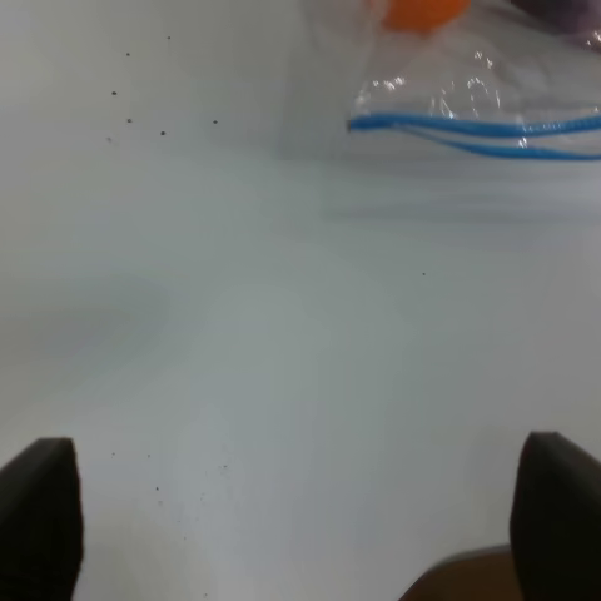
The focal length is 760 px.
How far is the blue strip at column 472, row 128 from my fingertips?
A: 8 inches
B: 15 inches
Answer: B
